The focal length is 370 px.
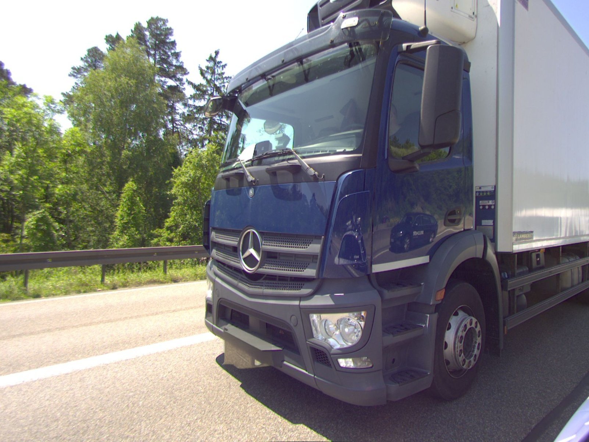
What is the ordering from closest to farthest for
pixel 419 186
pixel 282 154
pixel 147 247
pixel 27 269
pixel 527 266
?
pixel 419 186 → pixel 282 154 → pixel 527 266 → pixel 27 269 → pixel 147 247

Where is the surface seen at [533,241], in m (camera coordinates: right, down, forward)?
(2.53, 0.21, 3.78)

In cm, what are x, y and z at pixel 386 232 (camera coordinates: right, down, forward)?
(64, 8, 250)

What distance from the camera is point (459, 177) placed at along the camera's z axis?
2997 mm

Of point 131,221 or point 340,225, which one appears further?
point 131,221

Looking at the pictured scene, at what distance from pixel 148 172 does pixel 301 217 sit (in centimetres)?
2515

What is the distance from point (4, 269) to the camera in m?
6.86

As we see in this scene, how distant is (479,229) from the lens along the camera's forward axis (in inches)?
144

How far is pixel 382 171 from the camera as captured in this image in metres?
2.51

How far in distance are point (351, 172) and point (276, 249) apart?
93 cm

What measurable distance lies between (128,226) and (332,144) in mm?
18191

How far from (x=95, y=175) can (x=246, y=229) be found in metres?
27.9

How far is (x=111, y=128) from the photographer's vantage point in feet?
87.5

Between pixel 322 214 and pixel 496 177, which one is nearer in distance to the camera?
pixel 322 214

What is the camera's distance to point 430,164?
2.78m

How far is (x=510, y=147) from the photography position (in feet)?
11.3

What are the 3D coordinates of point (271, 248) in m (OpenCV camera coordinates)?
(-0.19, 0.21, 3.01)

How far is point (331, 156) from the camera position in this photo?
2.64 meters

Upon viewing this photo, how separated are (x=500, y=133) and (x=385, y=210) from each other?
6.12 feet

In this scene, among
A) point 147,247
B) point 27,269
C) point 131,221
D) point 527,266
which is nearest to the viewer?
point 527,266

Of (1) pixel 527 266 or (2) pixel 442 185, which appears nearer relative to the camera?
(2) pixel 442 185

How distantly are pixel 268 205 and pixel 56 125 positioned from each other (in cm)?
1929

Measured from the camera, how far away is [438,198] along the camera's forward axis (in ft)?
9.34
